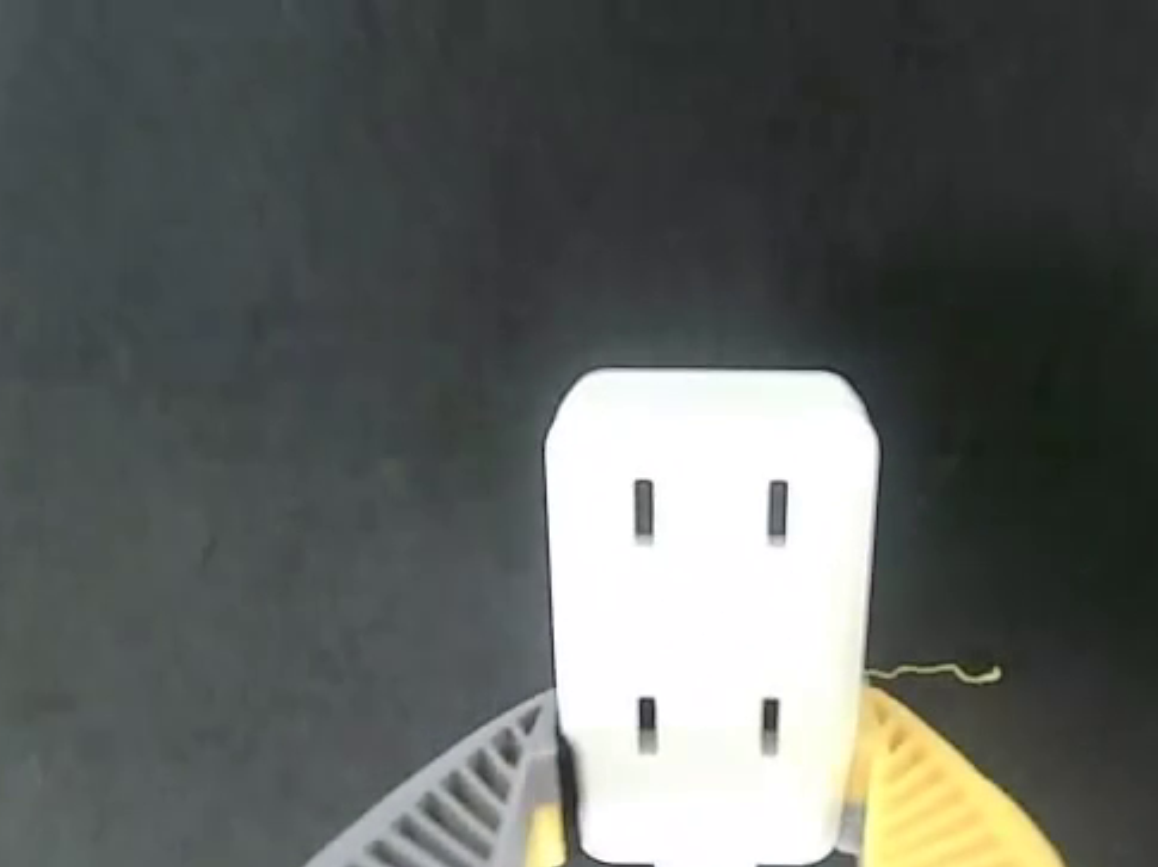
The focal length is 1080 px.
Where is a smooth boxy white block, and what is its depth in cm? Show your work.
Position in the image: (712, 495)
Edges: (555, 631), (865, 631)
Apparent size = 865 - 555 = 310 px
Real size ~ 3.4 cm
Depth = focal length * real size / apparent size = 1080 * 3.4 / 310 = 11.8 cm
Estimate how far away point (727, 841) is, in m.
0.126
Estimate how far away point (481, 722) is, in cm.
19.0
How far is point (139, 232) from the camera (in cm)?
19.4
